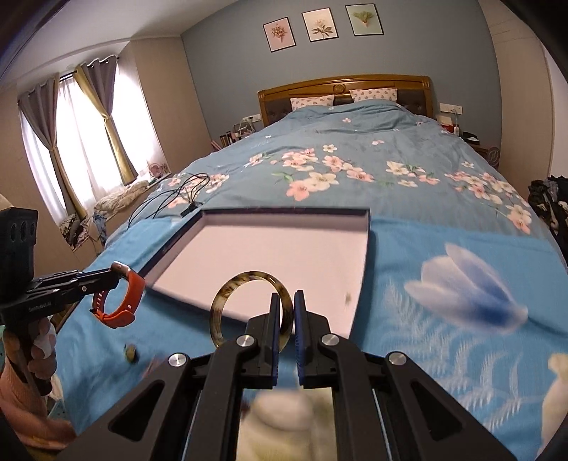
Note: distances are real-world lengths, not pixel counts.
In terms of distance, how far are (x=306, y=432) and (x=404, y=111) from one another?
1995mm

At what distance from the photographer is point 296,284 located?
9.46 inches

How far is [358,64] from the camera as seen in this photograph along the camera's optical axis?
4.811 feet

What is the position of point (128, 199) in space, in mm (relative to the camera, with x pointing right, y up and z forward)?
(-1618, 480, 1786)

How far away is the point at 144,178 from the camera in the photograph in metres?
2.140

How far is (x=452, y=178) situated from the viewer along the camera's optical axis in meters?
0.542

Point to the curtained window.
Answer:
(89, 142)

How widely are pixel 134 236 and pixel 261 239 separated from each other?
0.371 meters

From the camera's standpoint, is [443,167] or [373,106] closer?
[443,167]

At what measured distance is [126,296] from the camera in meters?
0.137

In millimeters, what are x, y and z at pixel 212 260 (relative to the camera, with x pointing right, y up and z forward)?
(-108, -21, 309)

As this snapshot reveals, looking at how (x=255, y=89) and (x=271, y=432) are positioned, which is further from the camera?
(x=255, y=89)

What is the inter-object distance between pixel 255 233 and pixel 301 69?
2.272m

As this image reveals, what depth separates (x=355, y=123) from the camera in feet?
4.345

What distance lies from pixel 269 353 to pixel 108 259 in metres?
0.530

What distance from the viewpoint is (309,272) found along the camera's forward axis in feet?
0.821

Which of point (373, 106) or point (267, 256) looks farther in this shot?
point (373, 106)

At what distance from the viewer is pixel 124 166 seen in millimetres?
1900
